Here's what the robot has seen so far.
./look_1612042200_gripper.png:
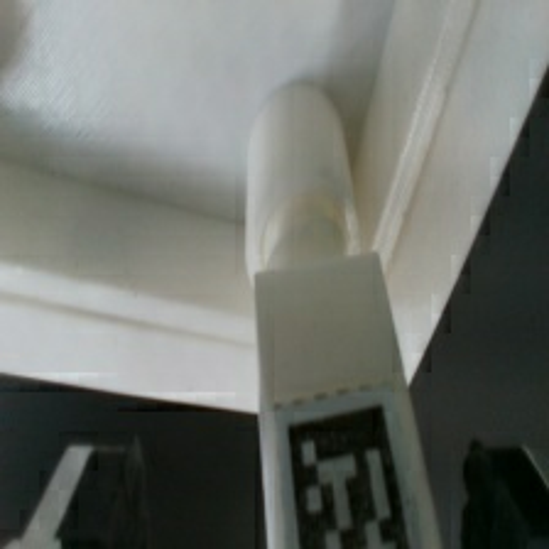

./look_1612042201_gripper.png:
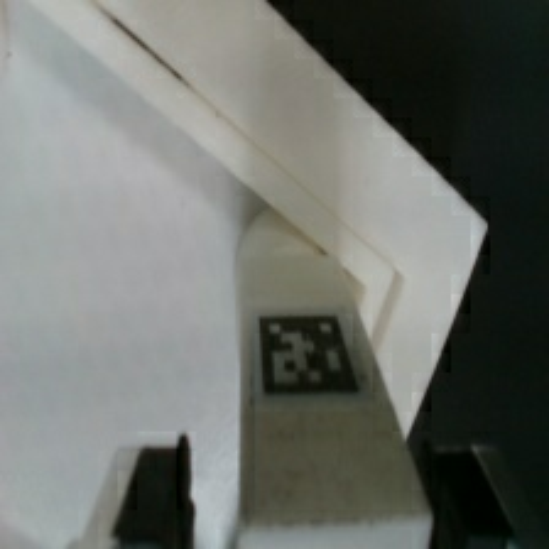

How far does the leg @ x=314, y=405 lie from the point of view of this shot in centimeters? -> Around 7.2 centimeters.
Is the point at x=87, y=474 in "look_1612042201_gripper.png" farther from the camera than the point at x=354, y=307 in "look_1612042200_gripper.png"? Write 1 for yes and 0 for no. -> 1
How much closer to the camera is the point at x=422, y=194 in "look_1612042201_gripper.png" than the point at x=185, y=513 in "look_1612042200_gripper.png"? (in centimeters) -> 10.8 centimeters.
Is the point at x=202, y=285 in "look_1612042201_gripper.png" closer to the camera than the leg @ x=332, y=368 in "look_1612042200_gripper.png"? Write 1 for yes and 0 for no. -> 0
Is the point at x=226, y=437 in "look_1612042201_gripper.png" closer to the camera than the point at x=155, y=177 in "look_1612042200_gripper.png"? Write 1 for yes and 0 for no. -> 0
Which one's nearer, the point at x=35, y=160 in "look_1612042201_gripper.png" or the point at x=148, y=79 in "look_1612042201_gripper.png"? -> The point at x=148, y=79 in "look_1612042201_gripper.png".
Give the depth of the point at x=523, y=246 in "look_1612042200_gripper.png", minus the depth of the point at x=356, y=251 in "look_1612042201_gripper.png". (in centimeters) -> 3.6 centimeters.
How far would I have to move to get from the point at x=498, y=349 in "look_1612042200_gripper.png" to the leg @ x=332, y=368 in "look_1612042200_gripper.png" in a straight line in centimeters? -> Around 13.1 centimeters.
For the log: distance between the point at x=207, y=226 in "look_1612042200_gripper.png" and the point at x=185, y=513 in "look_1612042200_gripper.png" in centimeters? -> Around 12.7 centimeters.
